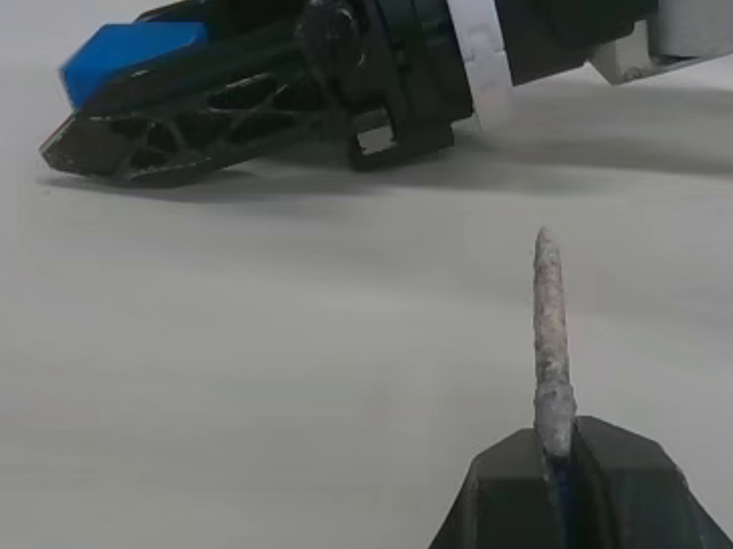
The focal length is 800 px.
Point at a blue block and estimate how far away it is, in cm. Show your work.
Location: (120, 45)
Endpoints: (64, 81), (174, 22)
Size in the image = √((174 − 64)² + (81 − 22)²) = 125 px
Actual size ≈ 3.0 cm
Distance = focal length × actual size / size in the image = 800 × 3.0 / 125 = 19.2 cm
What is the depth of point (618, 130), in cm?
23.7
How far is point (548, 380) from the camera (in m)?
0.100
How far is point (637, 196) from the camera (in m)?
0.209
